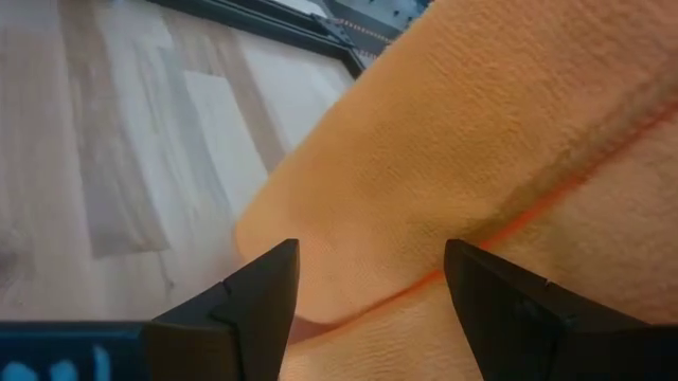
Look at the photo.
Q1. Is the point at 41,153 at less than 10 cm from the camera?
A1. No.

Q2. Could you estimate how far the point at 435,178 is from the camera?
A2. Depth: 11.6 cm.

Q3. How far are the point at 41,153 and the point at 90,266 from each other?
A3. roughly 8.0 cm

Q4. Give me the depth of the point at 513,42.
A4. Approximately 9.7 cm.

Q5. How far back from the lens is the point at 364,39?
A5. Looks like 340.0 cm.

